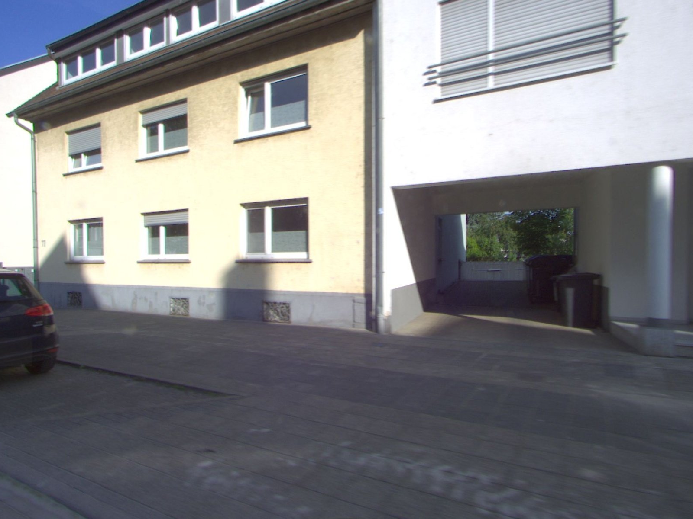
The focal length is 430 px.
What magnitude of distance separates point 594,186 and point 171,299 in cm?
1060

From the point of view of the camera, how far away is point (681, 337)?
6.14m

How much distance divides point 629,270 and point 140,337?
9.11m

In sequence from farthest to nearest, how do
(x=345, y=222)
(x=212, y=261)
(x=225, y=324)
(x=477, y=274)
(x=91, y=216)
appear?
(x=477, y=274) → (x=91, y=216) → (x=212, y=261) → (x=225, y=324) → (x=345, y=222)

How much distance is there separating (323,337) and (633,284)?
565cm

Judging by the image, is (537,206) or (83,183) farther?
(83,183)

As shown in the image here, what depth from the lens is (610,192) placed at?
26.3 feet

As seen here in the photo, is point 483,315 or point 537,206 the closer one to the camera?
point 483,315

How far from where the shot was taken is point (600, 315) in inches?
342

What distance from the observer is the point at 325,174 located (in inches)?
349

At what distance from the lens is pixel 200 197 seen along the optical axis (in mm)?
10724

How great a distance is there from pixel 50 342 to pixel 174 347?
1.89 m

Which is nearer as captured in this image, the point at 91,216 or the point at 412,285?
the point at 412,285

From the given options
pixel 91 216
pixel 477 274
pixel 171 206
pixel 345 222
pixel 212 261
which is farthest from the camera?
pixel 477 274

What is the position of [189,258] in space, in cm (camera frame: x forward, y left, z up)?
(1096, 407, 1)

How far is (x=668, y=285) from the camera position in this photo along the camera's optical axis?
5858 millimetres

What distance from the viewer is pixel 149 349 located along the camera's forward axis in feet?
22.9

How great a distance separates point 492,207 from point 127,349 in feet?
31.5

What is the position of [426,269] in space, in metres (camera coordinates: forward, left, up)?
(11.65, -2.20, -0.26)

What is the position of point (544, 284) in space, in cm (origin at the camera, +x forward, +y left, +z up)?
(1273, -591, -73)

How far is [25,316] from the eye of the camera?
17.0ft

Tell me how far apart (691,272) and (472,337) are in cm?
407

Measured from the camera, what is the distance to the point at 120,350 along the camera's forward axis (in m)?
6.87
